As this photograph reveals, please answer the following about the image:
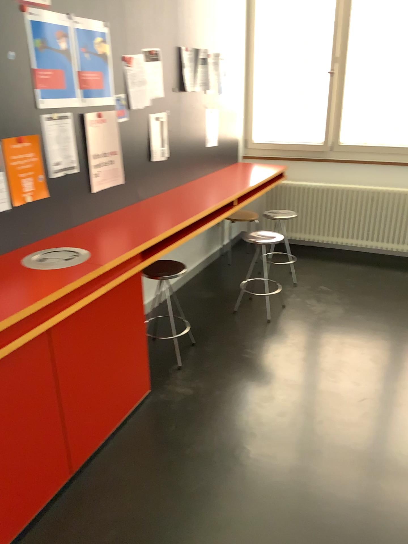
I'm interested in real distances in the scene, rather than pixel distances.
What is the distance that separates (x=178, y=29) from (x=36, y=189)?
1.70 metres

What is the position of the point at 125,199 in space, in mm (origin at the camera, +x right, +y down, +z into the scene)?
(-481, -410, 2795)

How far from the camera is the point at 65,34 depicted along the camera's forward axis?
85.3 inches

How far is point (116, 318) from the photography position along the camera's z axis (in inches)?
81.7

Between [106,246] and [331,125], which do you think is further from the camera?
[331,125]

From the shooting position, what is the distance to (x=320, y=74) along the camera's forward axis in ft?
14.3

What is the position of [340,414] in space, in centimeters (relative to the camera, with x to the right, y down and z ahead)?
(70, 76, 232)

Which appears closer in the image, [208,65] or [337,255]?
[208,65]

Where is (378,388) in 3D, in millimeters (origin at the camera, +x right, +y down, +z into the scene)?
(974, 683, 2512)

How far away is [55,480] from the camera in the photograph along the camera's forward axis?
6.06 feet

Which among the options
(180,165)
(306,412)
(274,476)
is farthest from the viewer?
(180,165)

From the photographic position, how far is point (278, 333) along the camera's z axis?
3.12 m

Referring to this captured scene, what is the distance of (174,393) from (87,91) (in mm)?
1682

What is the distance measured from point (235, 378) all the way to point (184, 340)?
0.50 m

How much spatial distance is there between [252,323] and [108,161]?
1.52 m

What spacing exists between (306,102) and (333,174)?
79 centimetres

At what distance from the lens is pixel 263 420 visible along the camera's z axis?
2.29 m

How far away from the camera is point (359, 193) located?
14.4 ft

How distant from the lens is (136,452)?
210cm

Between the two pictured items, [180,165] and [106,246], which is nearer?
[106,246]

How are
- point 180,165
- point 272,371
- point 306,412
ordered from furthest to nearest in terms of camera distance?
point 180,165, point 272,371, point 306,412

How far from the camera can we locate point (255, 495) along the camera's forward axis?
1.87 m

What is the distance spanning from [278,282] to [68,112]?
231 cm
